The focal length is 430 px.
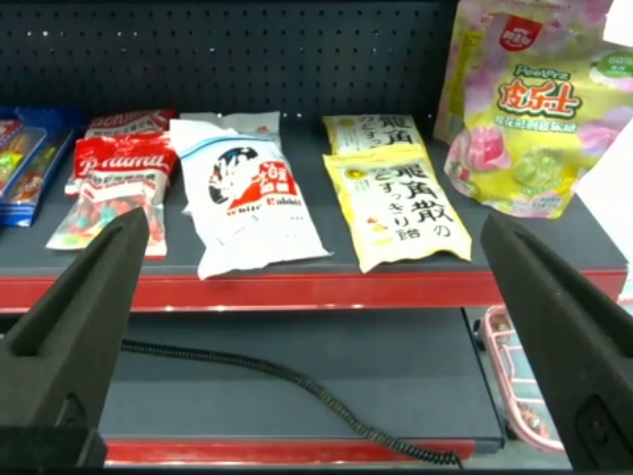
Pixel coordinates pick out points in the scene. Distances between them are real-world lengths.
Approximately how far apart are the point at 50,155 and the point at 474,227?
0.46 metres

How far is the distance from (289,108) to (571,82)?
0.994 ft

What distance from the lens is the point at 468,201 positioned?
0.48 meters

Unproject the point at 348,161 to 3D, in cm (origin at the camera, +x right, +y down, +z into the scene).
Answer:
(3.5, -8.2, 48.6)

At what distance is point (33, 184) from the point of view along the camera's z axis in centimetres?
43.6

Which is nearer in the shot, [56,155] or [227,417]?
[56,155]

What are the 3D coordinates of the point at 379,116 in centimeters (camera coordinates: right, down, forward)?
(7.6, -14.6, 54.3)

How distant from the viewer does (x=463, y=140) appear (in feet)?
1.53

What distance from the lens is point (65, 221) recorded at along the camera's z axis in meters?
0.39

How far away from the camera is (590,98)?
38.7 cm

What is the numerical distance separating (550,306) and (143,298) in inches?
13.85

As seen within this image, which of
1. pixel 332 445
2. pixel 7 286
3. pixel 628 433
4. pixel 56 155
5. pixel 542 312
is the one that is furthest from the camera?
pixel 332 445

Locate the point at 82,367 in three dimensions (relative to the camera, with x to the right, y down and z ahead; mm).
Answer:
(-45, 25, 82)

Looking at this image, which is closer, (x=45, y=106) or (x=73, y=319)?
(x=73, y=319)

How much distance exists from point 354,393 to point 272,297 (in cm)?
32.4

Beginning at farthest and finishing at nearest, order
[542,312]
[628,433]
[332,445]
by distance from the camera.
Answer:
1. [332,445]
2. [542,312]
3. [628,433]

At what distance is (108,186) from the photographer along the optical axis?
42.0 centimetres

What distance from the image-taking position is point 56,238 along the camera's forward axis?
38.1 cm

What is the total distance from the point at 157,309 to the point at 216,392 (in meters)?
0.29

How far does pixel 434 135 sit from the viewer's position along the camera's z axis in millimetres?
557

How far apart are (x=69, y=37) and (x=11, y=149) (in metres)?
0.14

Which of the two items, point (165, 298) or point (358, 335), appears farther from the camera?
point (358, 335)

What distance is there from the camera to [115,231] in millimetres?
110
